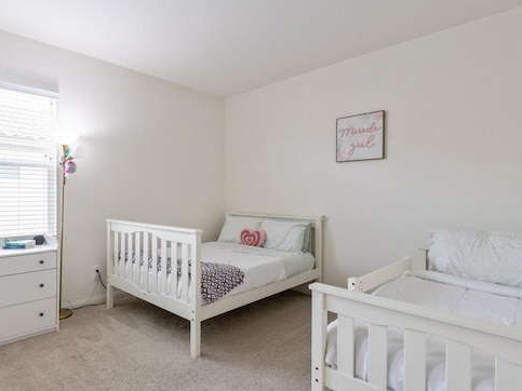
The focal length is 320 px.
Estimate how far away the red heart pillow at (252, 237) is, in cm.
333.0
